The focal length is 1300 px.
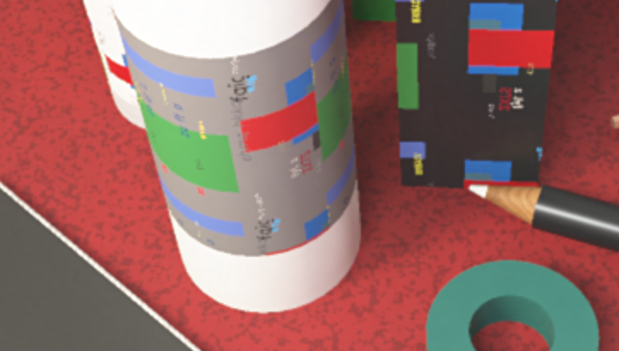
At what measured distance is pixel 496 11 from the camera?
465mm

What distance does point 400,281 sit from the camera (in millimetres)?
525

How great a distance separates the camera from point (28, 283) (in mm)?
529

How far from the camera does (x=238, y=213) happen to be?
468mm

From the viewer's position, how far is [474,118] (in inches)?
20.22

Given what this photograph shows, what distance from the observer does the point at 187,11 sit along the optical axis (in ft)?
1.272
